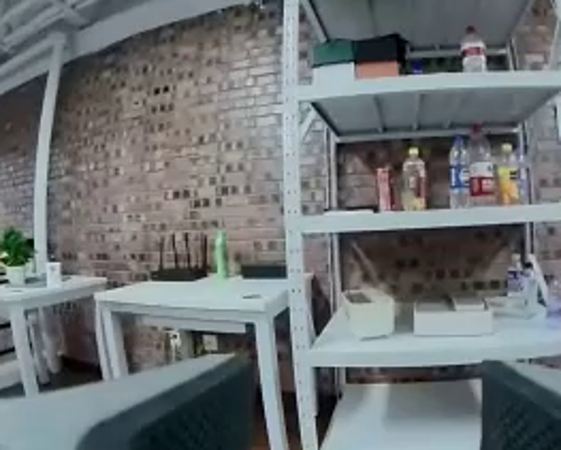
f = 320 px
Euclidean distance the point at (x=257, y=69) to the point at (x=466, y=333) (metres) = 1.62
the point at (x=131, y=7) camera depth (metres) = 2.07
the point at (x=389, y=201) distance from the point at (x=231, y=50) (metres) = 1.38
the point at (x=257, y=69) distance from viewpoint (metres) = 1.70
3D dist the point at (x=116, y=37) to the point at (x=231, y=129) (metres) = 1.29
